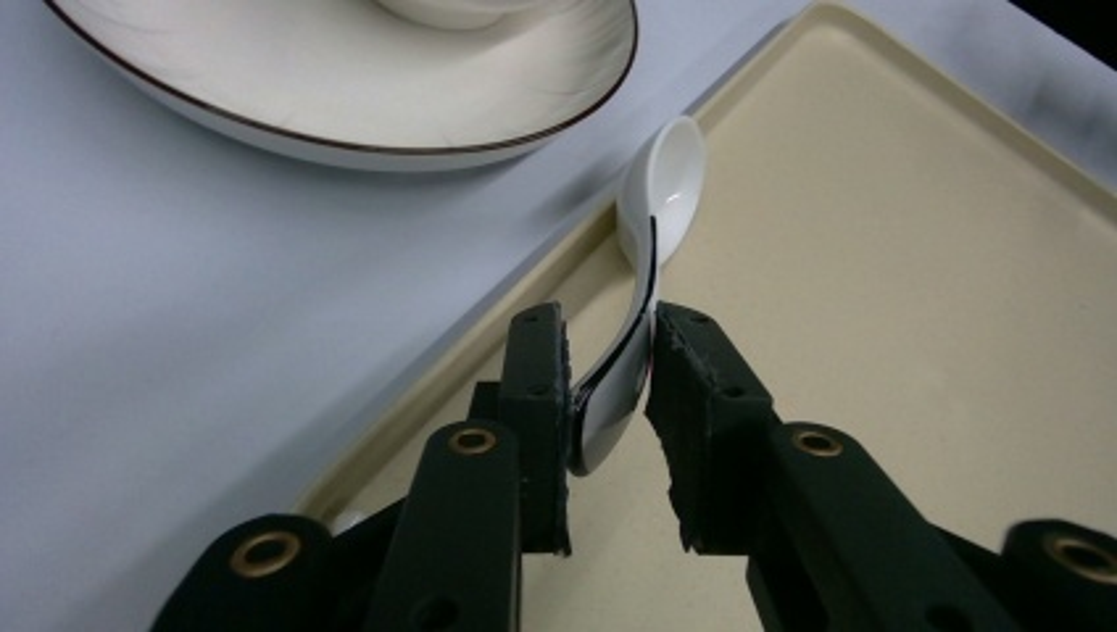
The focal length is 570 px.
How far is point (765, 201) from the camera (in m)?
0.223
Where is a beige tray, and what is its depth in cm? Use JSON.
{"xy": [894, 259], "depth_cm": 23.0}
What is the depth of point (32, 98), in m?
0.154
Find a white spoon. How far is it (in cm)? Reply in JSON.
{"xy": [662, 185], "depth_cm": 16.5}
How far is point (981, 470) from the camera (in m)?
0.190
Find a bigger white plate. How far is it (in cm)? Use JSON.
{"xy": [343, 85], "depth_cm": 17.9}
